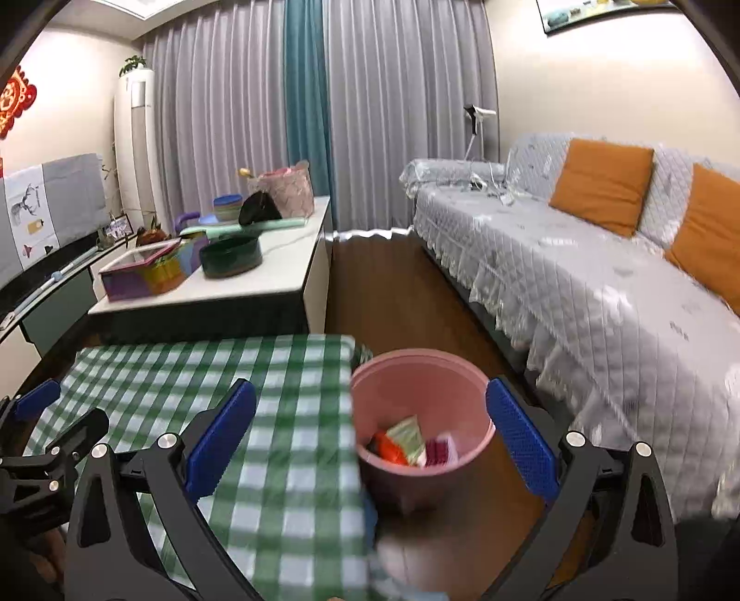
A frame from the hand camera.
point <282, 347> z-depth	0.491 meters.
point <256, 386> z-depth	0.405 meters.
point <373, 315> z-depth	1.175 meters.
point <544, 167> z-depth	1.262 meters.
point <491, 462> z-depth	0.547 meters.
point <417, 112> z-depth	1.835 meters.
